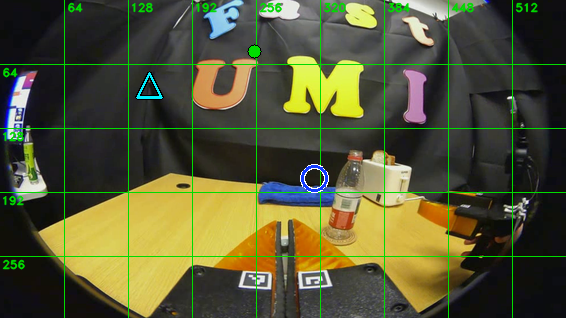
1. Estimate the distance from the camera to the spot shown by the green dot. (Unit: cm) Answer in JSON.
{"estimate_cm": 74.0}
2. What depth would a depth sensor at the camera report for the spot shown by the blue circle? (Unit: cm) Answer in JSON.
{"estimate_cm": 75.0}
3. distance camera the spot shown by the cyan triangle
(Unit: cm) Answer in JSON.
{"estimate_cm": 69.1}
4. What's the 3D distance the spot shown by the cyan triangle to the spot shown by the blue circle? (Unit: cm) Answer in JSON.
{"estimate_cm": 97.9}
